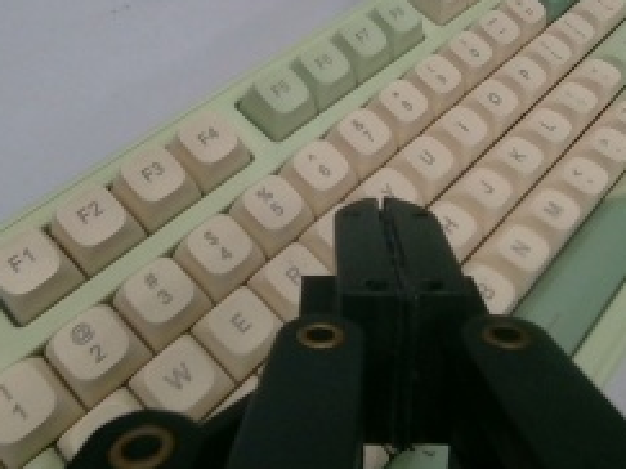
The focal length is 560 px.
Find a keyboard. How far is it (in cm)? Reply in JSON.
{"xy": [539, 91], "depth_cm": 19.8}
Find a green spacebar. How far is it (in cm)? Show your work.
Pixel: (565, 300)
Opposite edges: (565, 248), (617, 285)
Size in pixels = √((617 − 565)² + (285 − 248)²) = 64 px
Real size ≈ 1.7 cm
Distance = focal length × real size / size in pixels = 560 × 1.7 / 64 = 14.9 cm
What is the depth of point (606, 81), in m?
0.201
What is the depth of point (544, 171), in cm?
18.1
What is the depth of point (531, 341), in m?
0.067
